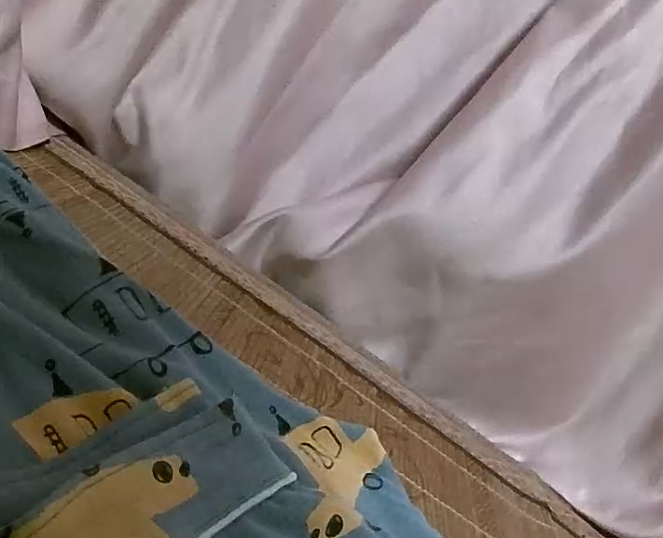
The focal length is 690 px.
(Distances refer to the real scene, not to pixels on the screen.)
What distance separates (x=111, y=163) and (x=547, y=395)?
36.1 cm

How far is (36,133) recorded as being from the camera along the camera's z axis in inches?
15.99

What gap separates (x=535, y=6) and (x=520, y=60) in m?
0.058

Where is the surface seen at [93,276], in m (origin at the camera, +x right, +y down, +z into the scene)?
(-0.091, 0.000, 0.256)

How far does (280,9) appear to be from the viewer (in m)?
0.465

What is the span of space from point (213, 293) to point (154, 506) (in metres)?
0.228

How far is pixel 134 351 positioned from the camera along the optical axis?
239mm

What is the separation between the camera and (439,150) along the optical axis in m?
0.448

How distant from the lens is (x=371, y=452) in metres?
0.308

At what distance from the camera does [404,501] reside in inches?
11.50

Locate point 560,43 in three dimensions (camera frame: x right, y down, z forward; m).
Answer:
(0.152, -0.161, 0.444)

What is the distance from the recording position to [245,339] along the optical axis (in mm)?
370

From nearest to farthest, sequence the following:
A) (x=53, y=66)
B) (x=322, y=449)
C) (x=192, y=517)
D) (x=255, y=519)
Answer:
1. (x=192, y=517)
2. (x=255, y=519)
3. (x=322, y=449)
4. (x=53, y=66)

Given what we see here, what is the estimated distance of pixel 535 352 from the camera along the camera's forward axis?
0.484 metres

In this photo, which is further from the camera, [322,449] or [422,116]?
[422,116]

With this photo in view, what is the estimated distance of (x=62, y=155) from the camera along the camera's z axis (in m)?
0.424

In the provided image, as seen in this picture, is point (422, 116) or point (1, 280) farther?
point (422, 116)

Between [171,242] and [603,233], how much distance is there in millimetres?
277

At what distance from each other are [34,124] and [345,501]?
1.000 feet

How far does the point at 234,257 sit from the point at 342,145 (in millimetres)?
109

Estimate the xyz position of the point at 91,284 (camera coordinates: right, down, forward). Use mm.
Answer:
(-90, 3, 252)

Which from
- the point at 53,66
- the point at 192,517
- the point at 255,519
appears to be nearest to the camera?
the point at 192,517

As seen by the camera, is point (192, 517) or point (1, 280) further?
point (1, 280)
